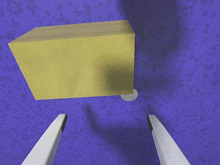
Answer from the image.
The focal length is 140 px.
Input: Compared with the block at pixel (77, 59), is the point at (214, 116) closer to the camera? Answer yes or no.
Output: no
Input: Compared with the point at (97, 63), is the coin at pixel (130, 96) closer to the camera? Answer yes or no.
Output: no
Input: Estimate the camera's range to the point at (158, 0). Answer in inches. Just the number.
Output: 5.2
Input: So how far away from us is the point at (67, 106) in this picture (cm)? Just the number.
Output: 21.0
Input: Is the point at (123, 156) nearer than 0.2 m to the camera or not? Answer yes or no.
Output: no
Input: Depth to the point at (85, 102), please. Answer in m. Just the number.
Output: 0.206
